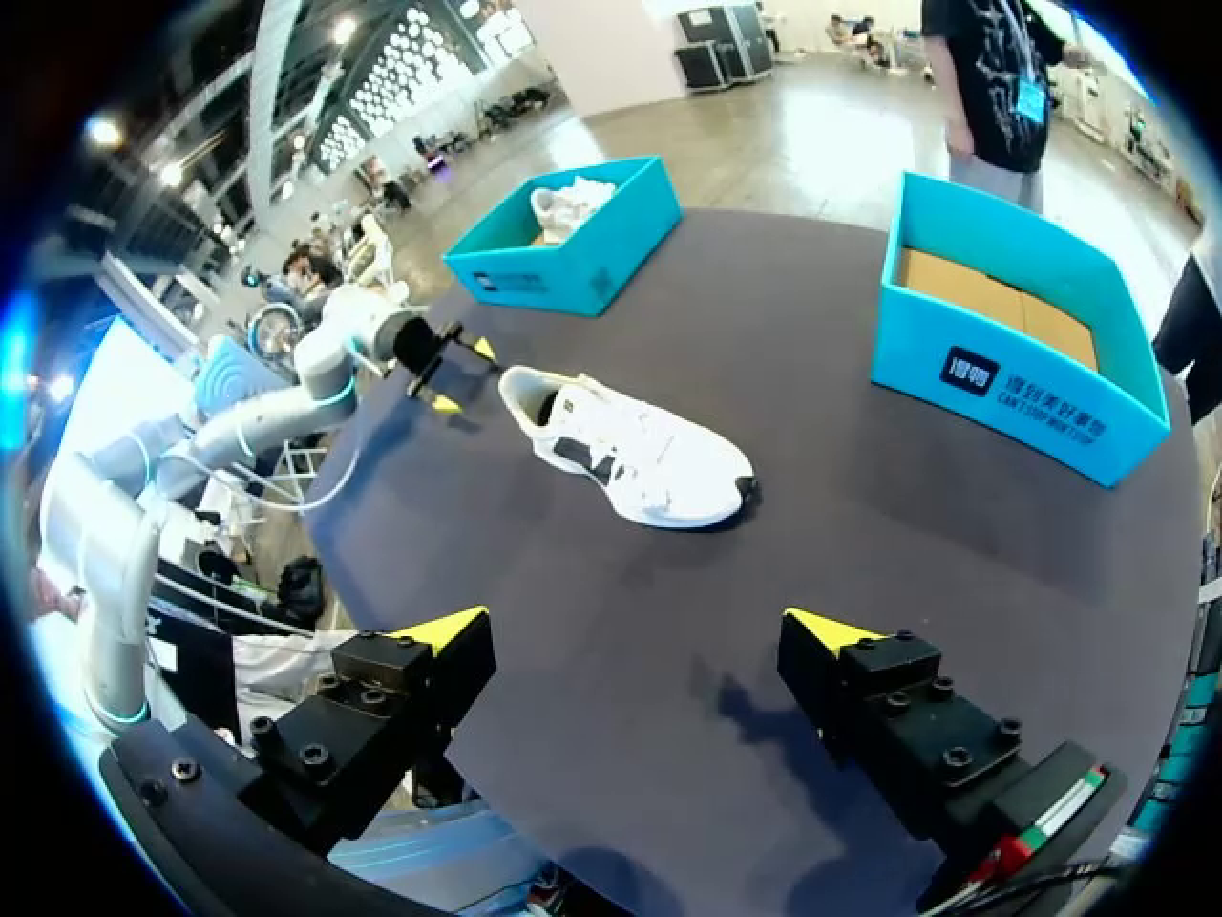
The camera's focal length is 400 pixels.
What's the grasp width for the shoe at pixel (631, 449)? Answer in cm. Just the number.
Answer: 10.2
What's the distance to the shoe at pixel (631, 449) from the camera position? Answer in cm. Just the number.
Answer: 37.9
